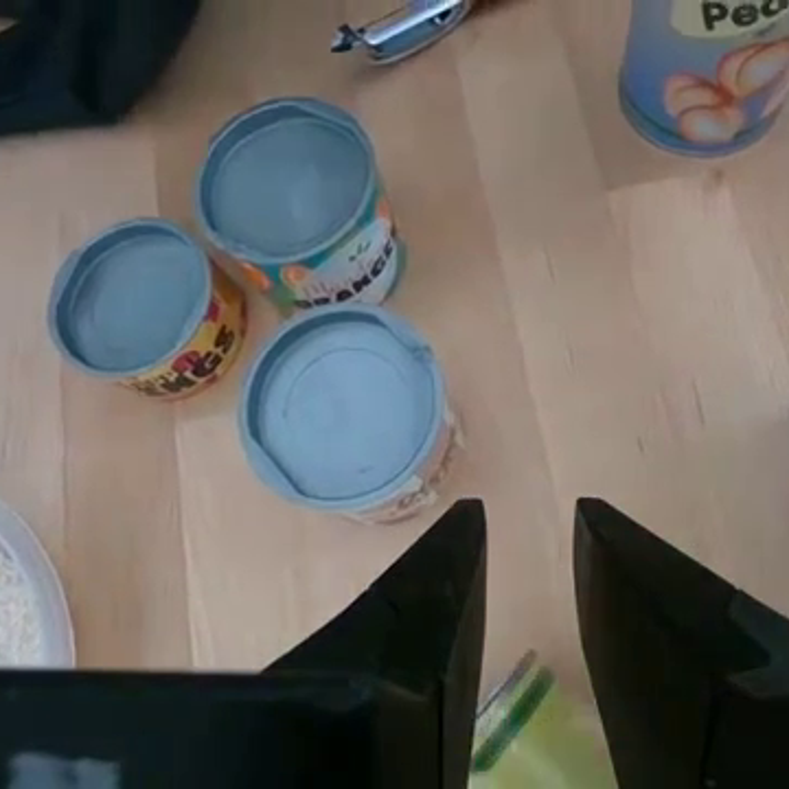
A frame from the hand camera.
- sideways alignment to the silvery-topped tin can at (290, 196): 2.7 inches left
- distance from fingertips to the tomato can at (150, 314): 8.1 inches
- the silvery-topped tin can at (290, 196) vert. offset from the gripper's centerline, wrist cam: 1.5 inches up
